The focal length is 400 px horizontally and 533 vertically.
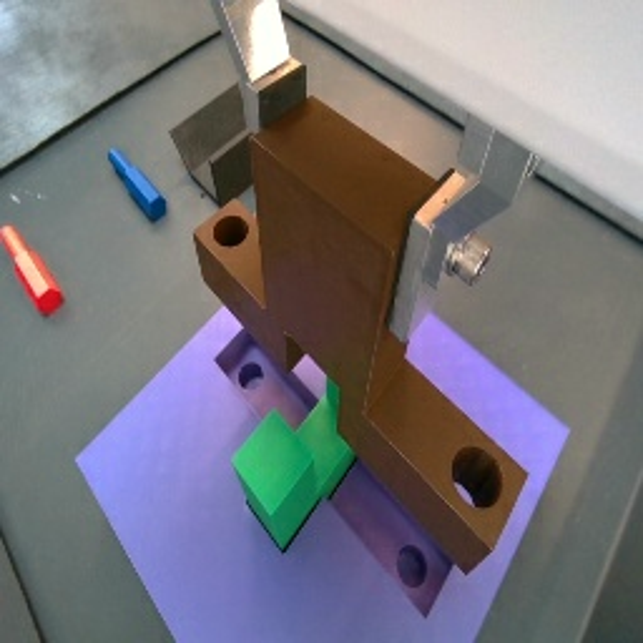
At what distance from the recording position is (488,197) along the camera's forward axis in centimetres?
9.5

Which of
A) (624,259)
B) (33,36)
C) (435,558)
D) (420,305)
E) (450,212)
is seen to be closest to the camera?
(450,212)

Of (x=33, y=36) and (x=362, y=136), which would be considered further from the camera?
(x=33, y=36)

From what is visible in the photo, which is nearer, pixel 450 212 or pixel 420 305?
pixel 450 212

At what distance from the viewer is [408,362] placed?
18.6 cm

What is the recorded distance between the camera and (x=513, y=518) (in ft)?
0.763

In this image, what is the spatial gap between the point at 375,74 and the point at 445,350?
36.8 centimetres

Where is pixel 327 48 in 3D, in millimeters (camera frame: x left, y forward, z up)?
(-20, 566, 299)

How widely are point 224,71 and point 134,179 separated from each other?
20.6 cm

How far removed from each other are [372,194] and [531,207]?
366mm

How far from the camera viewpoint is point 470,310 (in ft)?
1.191

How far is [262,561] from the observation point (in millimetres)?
226

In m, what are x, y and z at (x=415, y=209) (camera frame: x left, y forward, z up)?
(-0.031, 0.120, 0.026)

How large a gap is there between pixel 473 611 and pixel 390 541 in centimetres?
5.5

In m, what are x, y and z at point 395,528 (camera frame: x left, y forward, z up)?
(-0.053, 0.252, -0.099)

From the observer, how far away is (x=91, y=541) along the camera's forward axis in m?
0.284

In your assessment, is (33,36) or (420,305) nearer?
(420,305)

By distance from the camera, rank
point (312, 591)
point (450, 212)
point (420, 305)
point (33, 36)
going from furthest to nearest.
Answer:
point (33, 36) > point (312, 591) > point (420, 305) > point (450, 212)

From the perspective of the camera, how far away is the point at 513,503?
154 millimetres

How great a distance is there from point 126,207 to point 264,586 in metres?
0.351

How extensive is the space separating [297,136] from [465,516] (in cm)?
12.5

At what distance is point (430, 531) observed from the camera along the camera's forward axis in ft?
0.572

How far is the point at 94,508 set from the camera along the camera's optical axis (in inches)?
11.60
